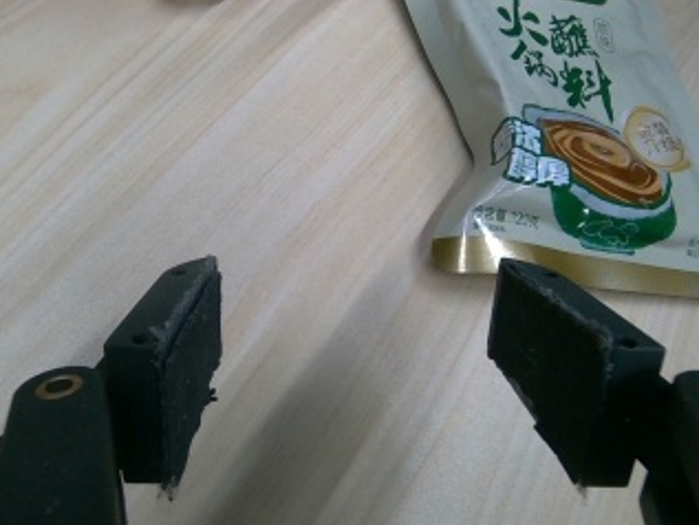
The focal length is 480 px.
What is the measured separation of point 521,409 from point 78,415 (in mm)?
121

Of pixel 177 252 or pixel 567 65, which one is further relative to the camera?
pixel 567 65

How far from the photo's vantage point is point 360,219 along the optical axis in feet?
0.505

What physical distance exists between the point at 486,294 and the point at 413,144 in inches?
2.28

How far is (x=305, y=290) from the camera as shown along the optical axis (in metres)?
0.141

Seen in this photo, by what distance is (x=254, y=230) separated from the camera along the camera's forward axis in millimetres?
144

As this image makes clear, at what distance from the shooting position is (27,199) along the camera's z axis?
132mm

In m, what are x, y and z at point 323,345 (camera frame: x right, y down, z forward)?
(-0.008, 0.023, 0.136)

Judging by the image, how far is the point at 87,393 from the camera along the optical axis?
0.206 feet

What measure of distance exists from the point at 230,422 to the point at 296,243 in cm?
5.5

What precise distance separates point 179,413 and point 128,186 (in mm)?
91

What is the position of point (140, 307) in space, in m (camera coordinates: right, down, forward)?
(-0.035, 0.008, 0.077)

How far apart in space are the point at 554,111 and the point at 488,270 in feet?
0.236

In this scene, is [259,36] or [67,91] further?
[259,36]

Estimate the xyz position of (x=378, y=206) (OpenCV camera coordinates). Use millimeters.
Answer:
(9, -18, 157)

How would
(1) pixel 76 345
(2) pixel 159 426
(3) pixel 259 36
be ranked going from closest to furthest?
(2) pixel 159 426
(1) pixel 76 345
(3) pixel 259 36

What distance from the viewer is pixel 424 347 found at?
143 mm

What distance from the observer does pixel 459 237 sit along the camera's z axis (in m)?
0.144

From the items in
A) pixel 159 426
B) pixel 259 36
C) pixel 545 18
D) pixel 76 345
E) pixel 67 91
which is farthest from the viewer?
pixel 545 18

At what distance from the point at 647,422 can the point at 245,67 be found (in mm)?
155

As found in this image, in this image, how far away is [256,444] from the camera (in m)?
0.122

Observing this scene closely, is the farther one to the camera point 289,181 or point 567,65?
point 567,65

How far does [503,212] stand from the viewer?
147 mm
